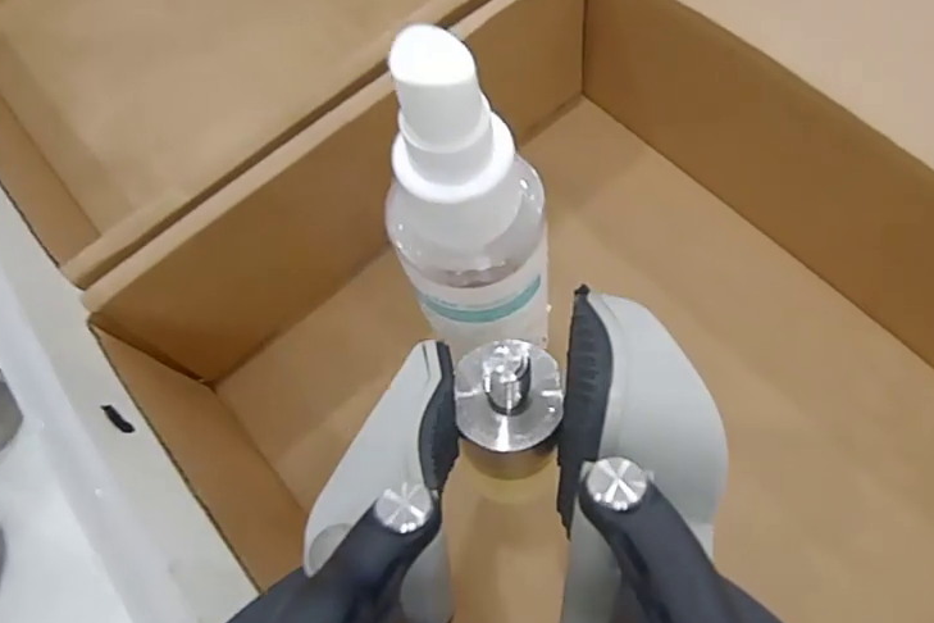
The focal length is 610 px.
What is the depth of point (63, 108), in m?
0.294
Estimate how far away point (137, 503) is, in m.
0.129
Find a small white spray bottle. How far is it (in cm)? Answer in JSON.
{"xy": [467, 201], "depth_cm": 12.6}
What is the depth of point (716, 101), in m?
0.219
